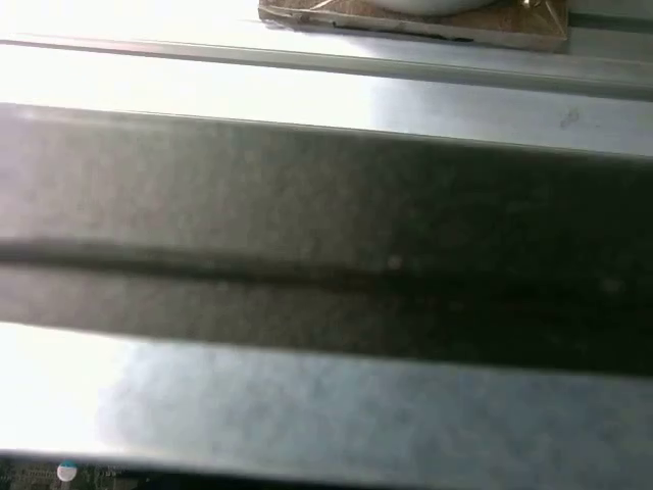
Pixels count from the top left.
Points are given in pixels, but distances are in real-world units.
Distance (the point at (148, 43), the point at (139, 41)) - 5 millimetres
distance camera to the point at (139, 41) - 211 millimetres
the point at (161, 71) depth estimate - 210 millimetres
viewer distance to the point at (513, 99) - 207 millimetres
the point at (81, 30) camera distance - 212 millimetres
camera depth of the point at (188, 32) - 212 millimetres
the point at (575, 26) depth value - 215 millimetres
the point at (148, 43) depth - 211 millimetres
